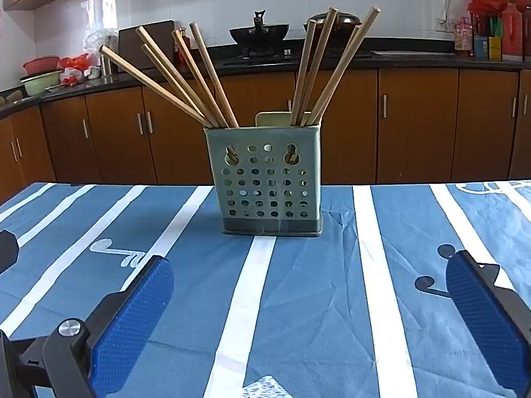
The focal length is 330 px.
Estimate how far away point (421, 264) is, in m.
0.345
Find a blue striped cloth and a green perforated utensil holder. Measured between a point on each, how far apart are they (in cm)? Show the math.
Blue striped cloth: pixel (298, 372), depth: about 22.2 cm
Green perforated utensil holder: pixel (265, 168), depth: about 37.9 cm
Difference in the image plane: about 16.5 cm
Depth difference = 37.9 - 22.2 = 15.7 cm
Distance = sqrt(difference in the image plane^2 + depth difference^2) = sqrt(16.5^2 + 15.7^2) = 22.8 cm
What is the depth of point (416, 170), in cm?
164.0
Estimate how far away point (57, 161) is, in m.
1.570
